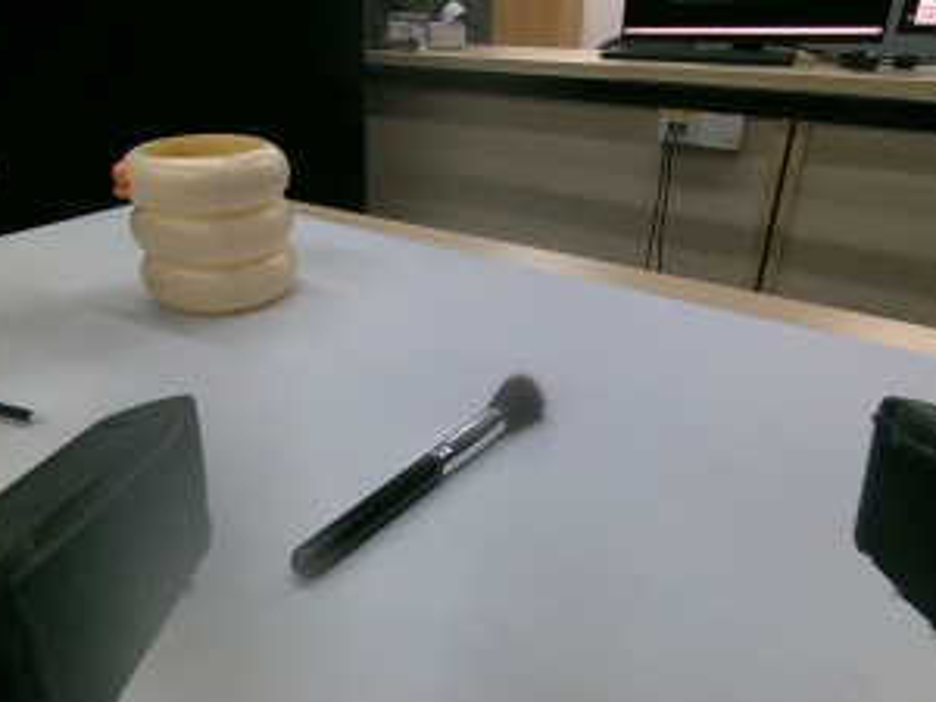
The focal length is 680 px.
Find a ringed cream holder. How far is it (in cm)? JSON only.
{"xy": [201, 182], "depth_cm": 39.2}
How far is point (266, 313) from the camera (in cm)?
44.2
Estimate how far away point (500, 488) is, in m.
0.285
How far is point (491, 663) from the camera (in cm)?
20.9
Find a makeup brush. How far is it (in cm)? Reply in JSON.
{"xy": [513, 410], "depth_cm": 32.1}
